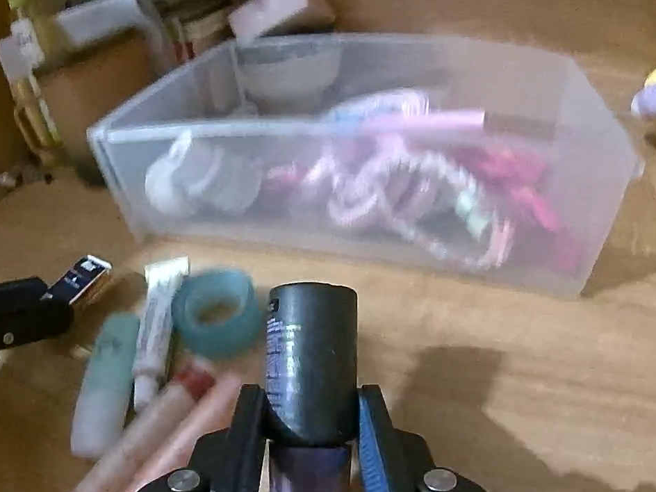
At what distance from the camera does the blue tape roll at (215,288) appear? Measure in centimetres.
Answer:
19.4 centimetres from the camera.
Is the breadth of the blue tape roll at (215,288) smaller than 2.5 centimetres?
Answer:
no
